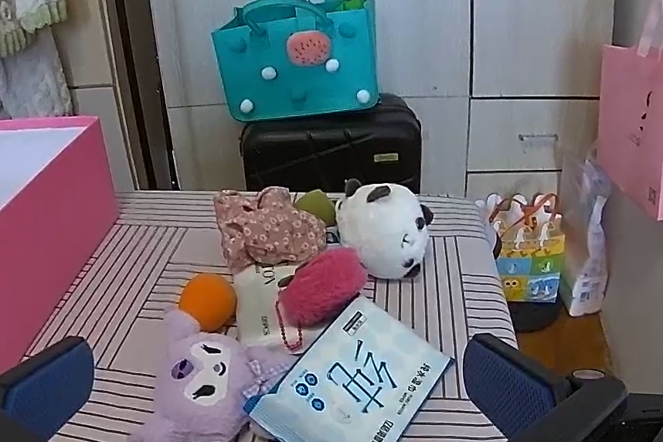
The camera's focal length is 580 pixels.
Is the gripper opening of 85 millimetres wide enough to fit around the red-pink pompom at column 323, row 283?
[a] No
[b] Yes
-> b
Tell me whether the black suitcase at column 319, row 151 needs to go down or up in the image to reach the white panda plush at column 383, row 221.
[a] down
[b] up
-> a
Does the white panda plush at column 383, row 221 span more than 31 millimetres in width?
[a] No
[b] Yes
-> b
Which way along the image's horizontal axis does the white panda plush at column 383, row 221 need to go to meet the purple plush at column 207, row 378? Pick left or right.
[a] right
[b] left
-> b
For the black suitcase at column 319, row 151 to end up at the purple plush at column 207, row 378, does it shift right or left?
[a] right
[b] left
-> b
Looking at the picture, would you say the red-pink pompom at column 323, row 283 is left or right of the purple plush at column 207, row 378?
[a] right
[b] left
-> a
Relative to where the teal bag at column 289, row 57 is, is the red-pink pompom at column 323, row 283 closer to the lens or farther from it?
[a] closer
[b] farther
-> a
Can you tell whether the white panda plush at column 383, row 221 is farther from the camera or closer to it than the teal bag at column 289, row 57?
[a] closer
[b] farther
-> a
